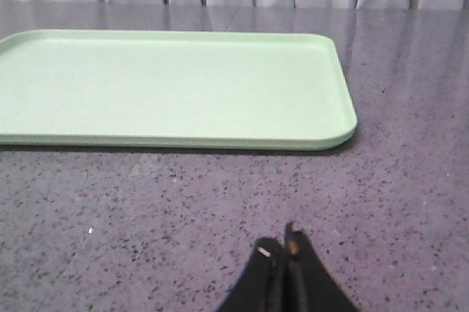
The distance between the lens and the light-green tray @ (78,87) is 39.6 centimeters.
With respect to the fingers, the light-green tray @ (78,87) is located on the left.
